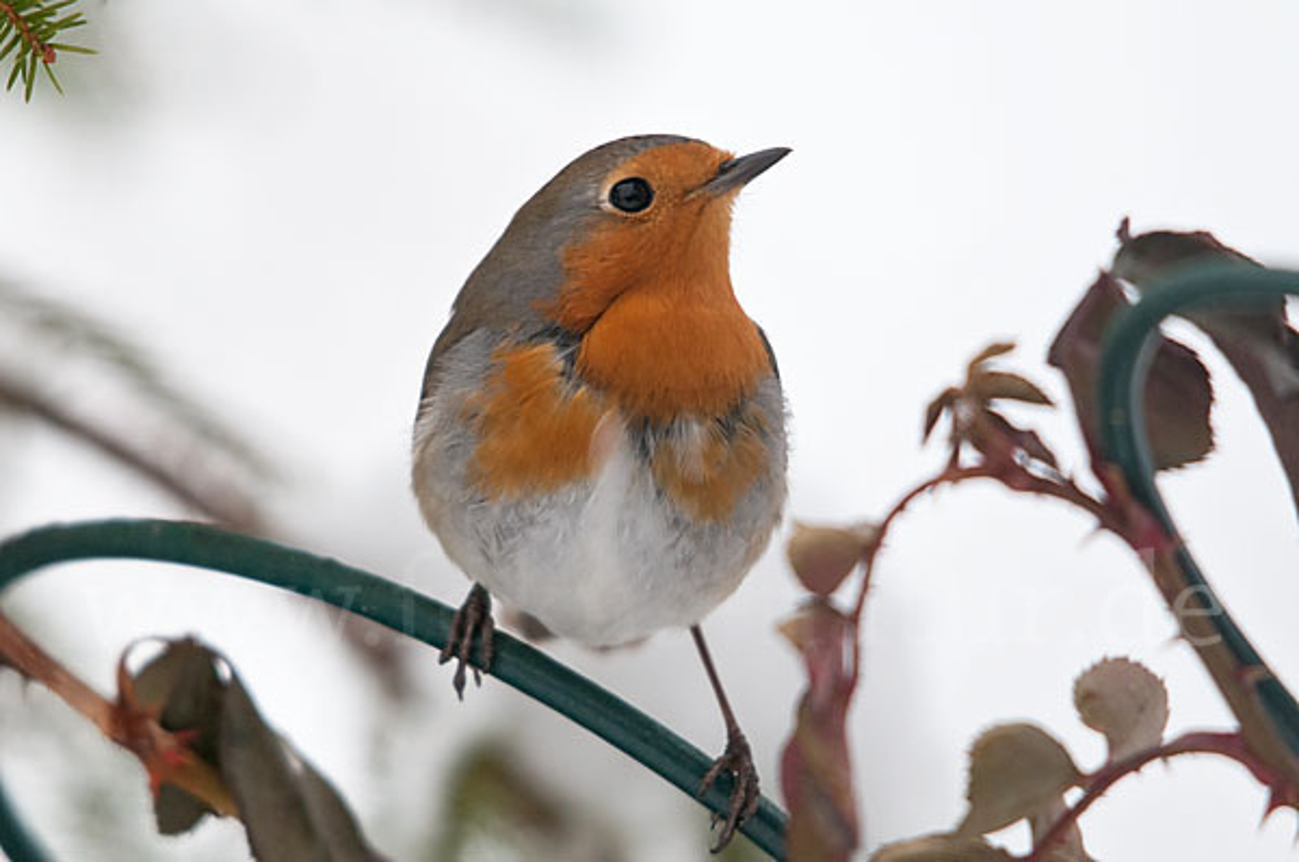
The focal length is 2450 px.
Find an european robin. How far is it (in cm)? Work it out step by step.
Pixel: (609, 414)
Endpoints: (615, 141), (719, 843)
Span in pixels = sqrt((719 - 615)**2 + (843 - 141)**2) = 710 px
Real span ~ 12.6 cm
Depth = focal length * real span / span in pixels = 2450 * 12.6 / 710 = 43.5 cm
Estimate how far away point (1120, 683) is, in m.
0.311
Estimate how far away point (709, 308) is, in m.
0.437
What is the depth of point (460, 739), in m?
0.533
